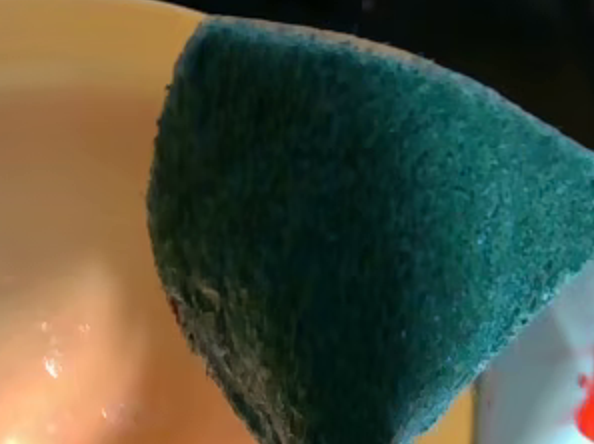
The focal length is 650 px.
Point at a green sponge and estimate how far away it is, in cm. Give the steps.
Location: (351, 253)
Opposite edges: (178, 61), (484, 363)
Span in the image = √((484 - 178)² + (363 - 61)²) = 430 px
Physical span ≈ 5.4 cm
Distance = focal length × physical span / span in the image = 650 × 5.4 / 430 = 8.2 cm
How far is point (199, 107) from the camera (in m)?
0.080
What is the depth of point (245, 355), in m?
0.079
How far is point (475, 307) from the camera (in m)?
0.079
